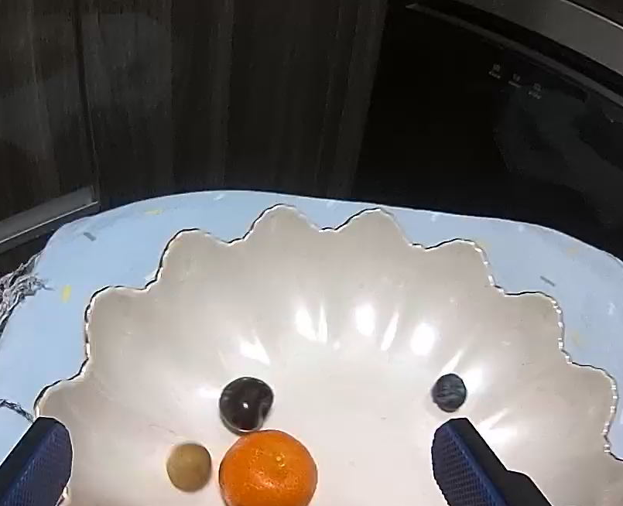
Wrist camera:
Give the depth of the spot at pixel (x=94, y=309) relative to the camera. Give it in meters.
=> 0.204 m
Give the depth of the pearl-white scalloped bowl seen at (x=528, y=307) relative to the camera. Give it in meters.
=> 0.267 m
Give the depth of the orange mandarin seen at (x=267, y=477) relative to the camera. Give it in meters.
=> 0.185 m
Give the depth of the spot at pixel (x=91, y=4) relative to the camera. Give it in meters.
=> 0.355 m
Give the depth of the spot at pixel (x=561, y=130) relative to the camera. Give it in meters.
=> 0.477 m
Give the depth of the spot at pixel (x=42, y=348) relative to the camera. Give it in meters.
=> 0.249 m
